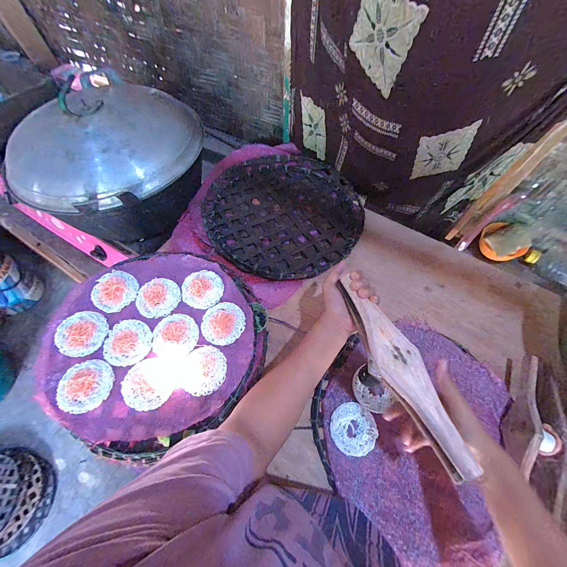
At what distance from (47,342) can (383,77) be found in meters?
0.778

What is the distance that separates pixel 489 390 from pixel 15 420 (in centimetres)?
185.3

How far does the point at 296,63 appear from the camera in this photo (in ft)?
1.960

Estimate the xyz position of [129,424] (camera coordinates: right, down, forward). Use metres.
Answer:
(-0.238, 0.218, 0.408)

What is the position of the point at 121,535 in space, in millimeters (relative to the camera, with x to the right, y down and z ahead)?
(-104, 161, 169)

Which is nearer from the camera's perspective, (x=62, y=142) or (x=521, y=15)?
(x=521, y=15)

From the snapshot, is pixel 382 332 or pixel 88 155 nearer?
pixel 382 332

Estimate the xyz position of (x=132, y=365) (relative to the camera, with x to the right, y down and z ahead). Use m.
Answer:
(-0.256, 0.139, 0.449)

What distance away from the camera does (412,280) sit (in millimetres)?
635

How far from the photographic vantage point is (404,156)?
0.614m

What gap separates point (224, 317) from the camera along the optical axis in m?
0.485

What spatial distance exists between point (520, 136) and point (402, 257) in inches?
11.85

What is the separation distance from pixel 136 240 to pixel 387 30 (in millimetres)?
710

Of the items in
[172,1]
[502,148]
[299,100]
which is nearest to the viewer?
[502,148]

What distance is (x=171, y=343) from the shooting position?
46.4 cm

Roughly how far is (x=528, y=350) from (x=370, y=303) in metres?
0.408

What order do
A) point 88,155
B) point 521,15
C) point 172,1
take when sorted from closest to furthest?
point 521,15
point 88,155
point 172,1

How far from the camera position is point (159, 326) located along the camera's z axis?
482 millimetres

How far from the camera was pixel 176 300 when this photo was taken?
0.505 m

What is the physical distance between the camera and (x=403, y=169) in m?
0.639

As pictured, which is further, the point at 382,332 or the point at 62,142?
the point at 62,142

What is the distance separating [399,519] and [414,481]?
59 mm

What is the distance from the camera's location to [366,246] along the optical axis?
657mm
